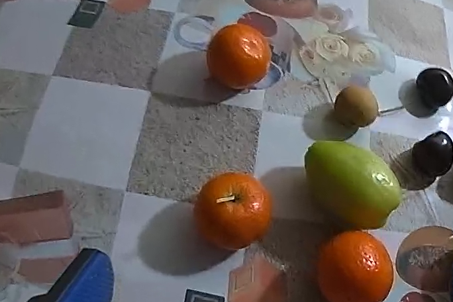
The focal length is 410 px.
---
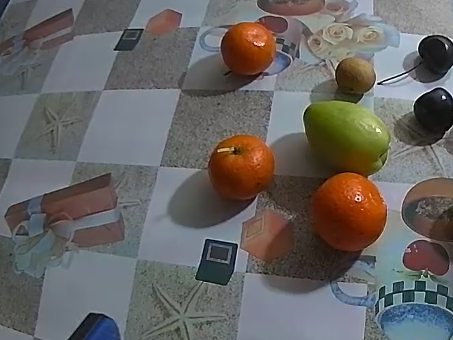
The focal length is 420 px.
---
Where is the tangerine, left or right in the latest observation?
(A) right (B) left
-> A
